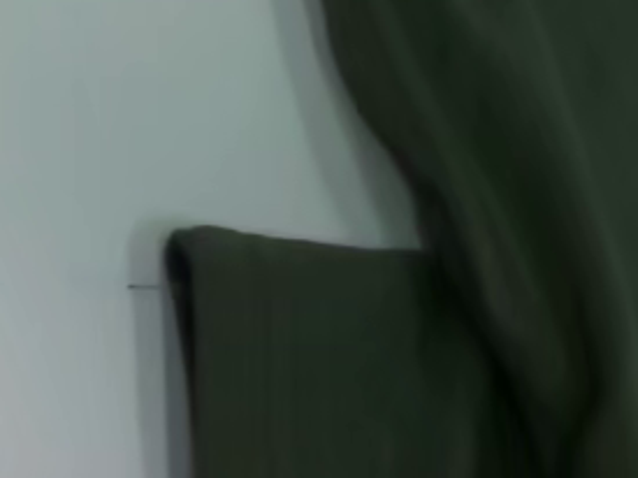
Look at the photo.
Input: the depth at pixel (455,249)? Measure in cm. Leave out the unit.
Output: 28.2
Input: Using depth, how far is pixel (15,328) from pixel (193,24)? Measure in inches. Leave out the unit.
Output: 3.0
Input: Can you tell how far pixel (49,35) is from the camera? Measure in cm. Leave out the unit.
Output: 23.9
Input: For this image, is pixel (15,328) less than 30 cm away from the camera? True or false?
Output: True.
